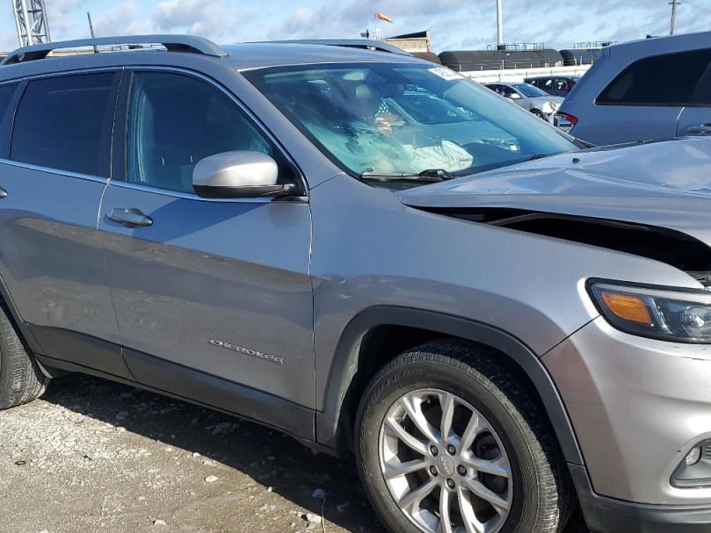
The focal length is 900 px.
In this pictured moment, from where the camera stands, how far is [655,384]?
2.47 metres

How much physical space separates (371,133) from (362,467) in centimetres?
130

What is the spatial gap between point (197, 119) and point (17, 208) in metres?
1.27

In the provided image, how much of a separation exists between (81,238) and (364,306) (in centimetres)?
168

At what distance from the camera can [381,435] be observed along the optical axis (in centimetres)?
314

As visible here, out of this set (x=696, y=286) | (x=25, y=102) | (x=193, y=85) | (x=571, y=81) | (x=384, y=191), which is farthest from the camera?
(x=571, y=81)

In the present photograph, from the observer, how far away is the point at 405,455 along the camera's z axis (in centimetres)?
318

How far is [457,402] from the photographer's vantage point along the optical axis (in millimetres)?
2919

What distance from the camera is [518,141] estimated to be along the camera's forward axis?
13.0 ft

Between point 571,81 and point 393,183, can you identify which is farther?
point 571,81

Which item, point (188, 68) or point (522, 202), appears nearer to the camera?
point (522, 202)

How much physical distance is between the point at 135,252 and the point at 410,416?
4.91ft

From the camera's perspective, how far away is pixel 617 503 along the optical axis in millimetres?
2610

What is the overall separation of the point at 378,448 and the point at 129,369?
1.49 meters

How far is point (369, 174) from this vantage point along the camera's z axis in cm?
332

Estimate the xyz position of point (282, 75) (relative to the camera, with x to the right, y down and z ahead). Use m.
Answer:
(-0.29, -0.77, 3.76)

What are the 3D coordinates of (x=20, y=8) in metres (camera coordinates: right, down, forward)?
(-16.67, -12.86, 47.06)

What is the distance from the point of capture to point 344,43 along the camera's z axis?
4805 mm

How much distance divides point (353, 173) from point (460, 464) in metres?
1.11

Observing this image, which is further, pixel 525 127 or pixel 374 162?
pixel 525 127

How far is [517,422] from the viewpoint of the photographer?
2.73 m

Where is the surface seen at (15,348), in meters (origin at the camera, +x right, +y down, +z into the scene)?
(-1.80, 0.44, 4.88)

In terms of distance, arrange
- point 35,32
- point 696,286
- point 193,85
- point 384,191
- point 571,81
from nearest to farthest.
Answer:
point 696,286 → point 384,191 → point 193,85 → point 571,81 → point 35,32
